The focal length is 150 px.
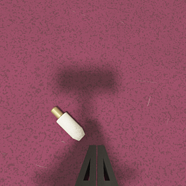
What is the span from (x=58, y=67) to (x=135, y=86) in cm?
10.3

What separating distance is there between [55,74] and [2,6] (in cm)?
11.9

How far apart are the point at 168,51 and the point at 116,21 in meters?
0.085

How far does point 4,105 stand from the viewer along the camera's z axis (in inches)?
6.90

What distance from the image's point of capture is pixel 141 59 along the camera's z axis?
200 mm

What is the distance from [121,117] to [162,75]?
0.081m

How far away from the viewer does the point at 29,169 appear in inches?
6.44

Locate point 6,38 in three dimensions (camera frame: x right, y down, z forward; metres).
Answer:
(-0.111, -0.070, 0.192)

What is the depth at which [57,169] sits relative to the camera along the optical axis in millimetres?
165

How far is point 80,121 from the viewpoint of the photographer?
178 mm

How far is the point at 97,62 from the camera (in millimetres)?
195

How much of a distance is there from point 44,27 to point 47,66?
0.056 m

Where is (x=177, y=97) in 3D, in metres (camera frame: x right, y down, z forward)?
(0.113, 0.006, 0.193)

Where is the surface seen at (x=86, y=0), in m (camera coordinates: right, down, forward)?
(-0.009, -0.134, 0.213)

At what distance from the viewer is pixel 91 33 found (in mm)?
203

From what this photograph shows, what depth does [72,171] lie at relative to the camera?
0.544 ft

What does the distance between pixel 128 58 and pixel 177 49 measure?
0.075m

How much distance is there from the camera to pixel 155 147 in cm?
17.8
